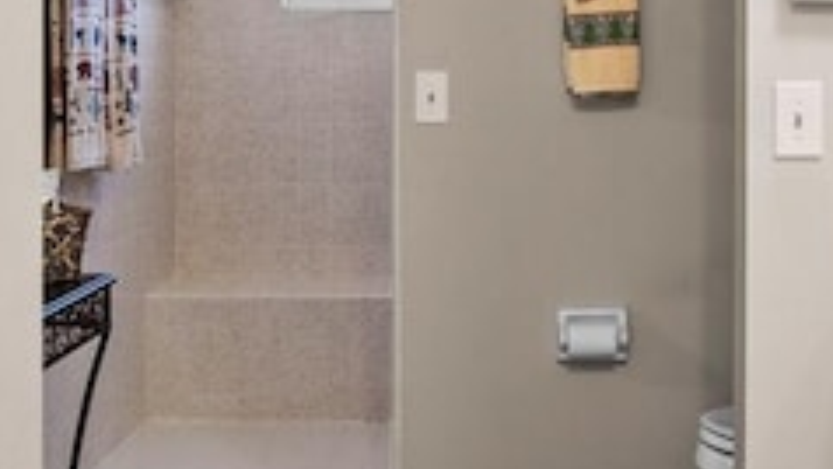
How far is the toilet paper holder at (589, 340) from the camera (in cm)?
310.0
